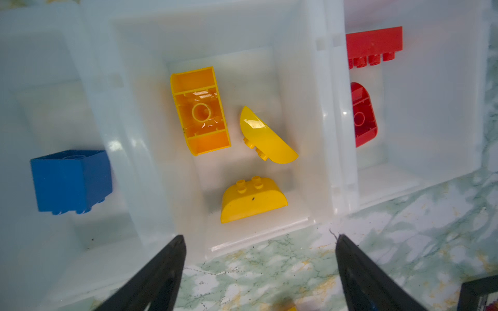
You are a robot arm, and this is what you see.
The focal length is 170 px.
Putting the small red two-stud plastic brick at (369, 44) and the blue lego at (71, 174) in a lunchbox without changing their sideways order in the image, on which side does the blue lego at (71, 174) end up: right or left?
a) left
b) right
a)
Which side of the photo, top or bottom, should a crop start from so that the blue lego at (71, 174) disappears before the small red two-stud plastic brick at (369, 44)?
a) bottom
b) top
a)
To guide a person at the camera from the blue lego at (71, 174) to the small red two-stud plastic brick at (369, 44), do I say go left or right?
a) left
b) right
b)
